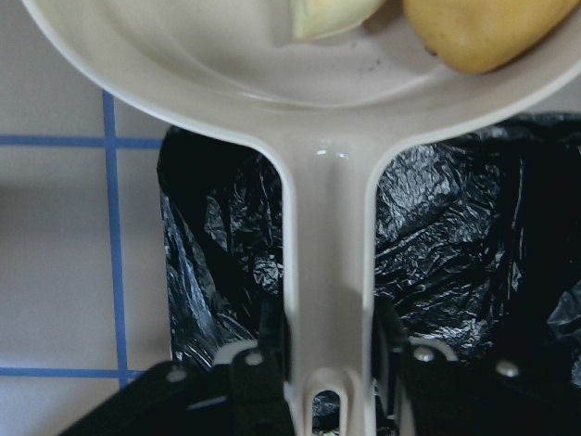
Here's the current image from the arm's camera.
which farther the spot at pixel 308,323 or the spot at pixel 205,336:
the spot at pixel 205,336
viewer distance to the spot at pixel 488,67:
17.0 centimeters
distance from camera to the spot at pixel 477,321:
38.0 centimeters
the spot at pixel 430,155 camera range:
35.3 centimeters
spatial distance the spot at pixel 477,321 to the spot at pixel 488,67:
27.2 centimeters
